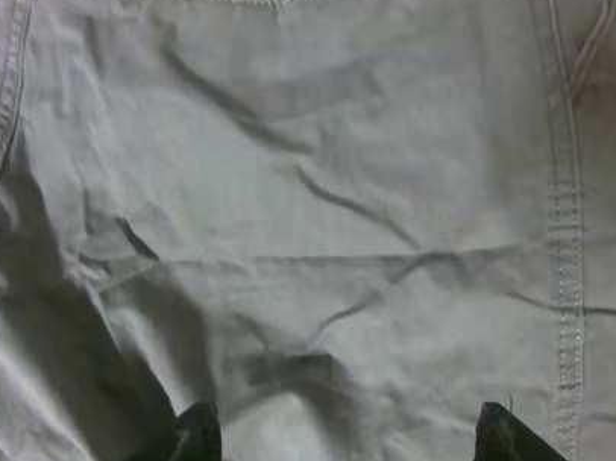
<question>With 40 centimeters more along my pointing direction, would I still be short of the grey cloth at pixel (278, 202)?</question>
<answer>No.</answer>
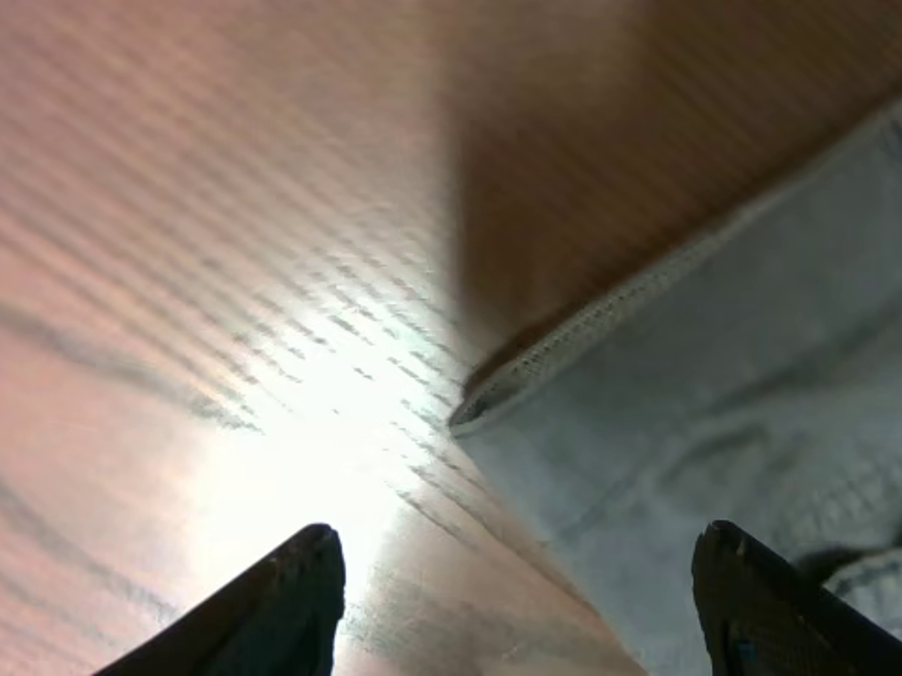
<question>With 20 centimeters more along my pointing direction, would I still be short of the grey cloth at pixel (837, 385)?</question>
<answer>No.</answer>
